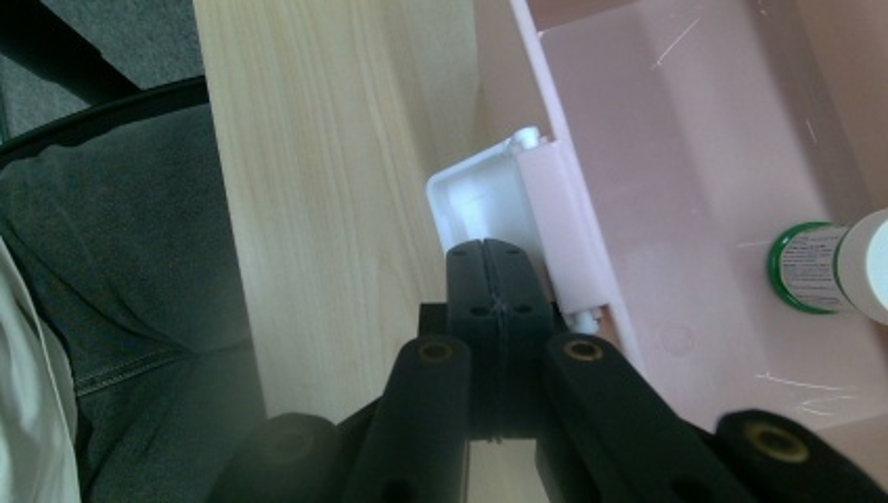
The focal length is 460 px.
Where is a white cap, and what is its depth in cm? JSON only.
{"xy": [861, 267], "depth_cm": 14.5}
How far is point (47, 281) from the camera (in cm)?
29.7
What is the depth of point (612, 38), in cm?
20.9
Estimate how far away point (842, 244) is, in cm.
15.6
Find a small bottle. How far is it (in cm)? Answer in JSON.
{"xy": [828, 260], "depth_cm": 16.2}
